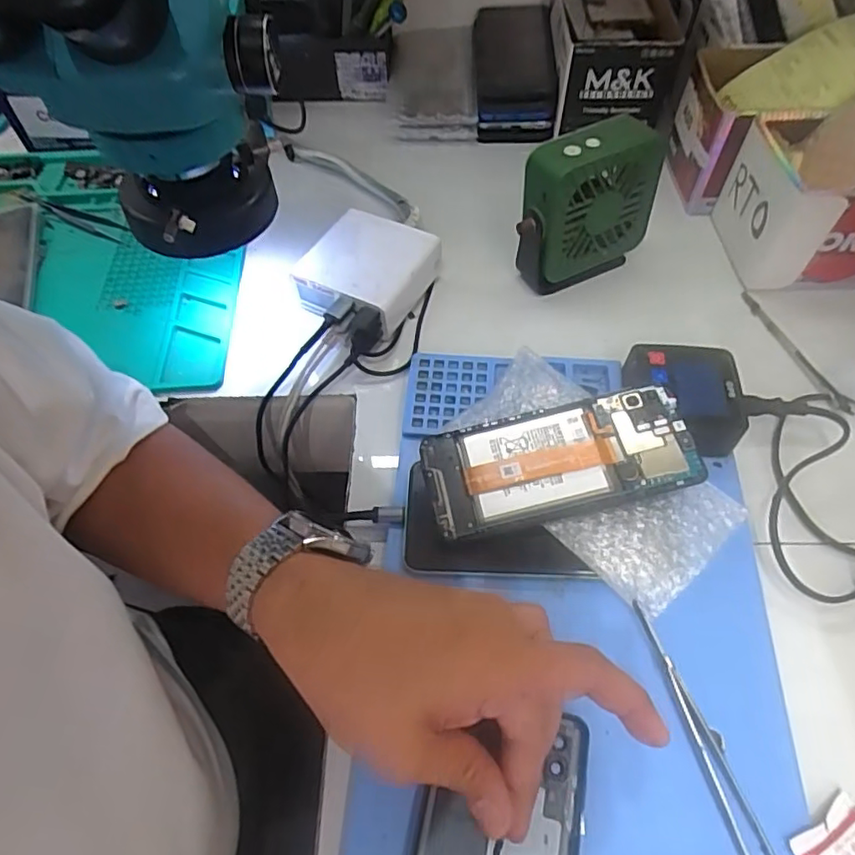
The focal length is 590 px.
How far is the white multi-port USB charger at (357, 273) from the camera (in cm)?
46.6
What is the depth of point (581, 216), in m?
0.428
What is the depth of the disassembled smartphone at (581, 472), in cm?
36.1
